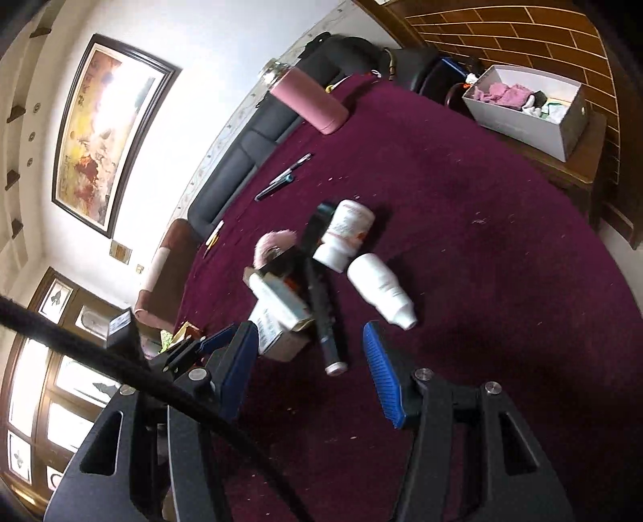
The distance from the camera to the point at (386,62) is 36.3 in.
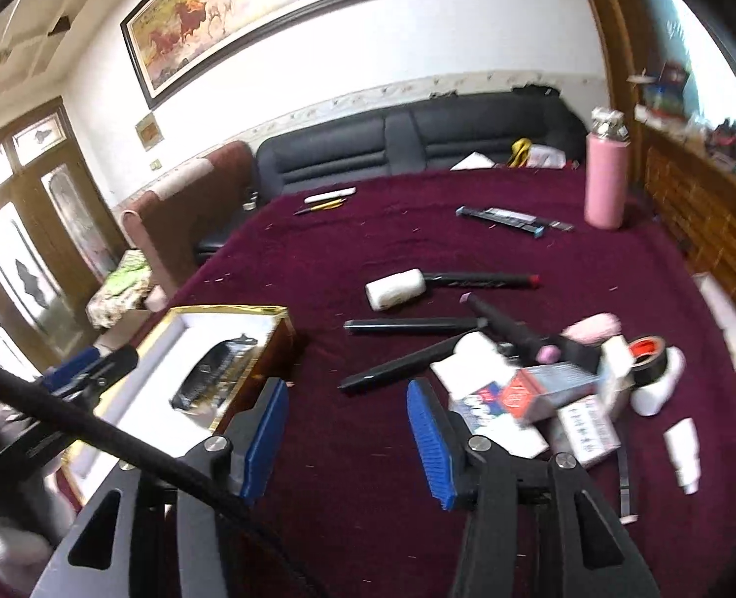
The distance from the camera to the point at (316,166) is 58.2 in.
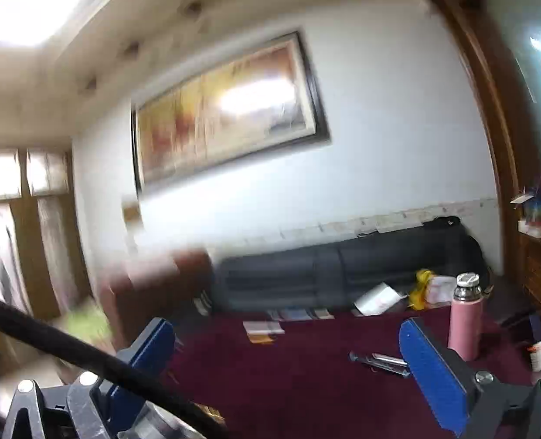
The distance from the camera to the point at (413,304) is 47.3 in.
